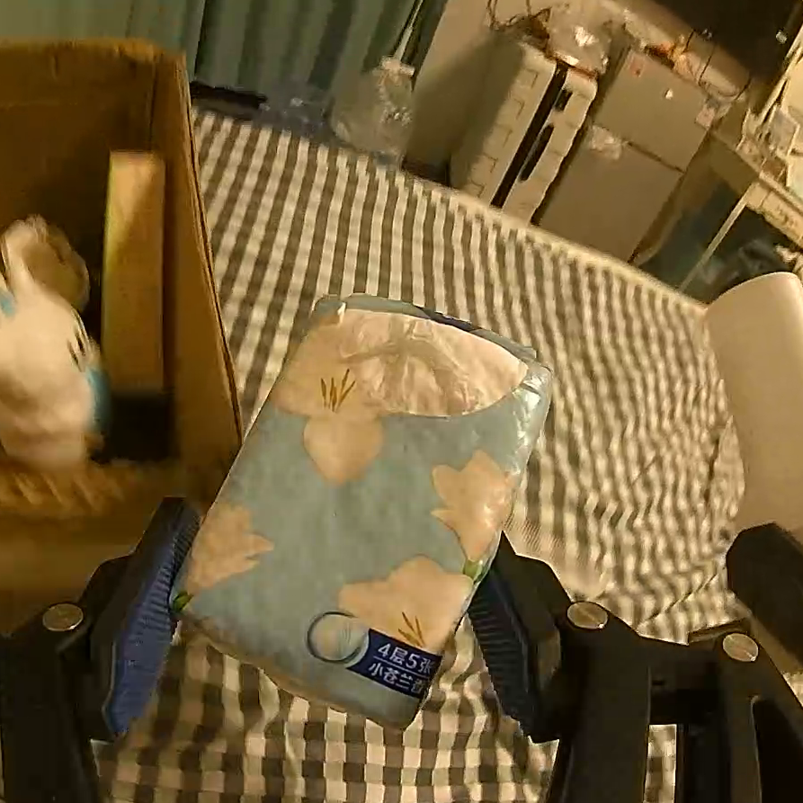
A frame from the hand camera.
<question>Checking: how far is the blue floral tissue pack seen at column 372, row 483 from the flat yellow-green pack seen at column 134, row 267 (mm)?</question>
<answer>157 mm or so.</answer>
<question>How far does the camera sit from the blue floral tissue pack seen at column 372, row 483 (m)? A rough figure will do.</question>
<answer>Maybe 0.09 m.</answer>
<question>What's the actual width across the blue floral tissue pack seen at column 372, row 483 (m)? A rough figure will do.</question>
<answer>My estimate is 0.05 m.</answer>
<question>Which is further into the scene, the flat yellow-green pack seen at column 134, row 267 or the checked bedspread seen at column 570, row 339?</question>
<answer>That's the checked bedspread.</answer>
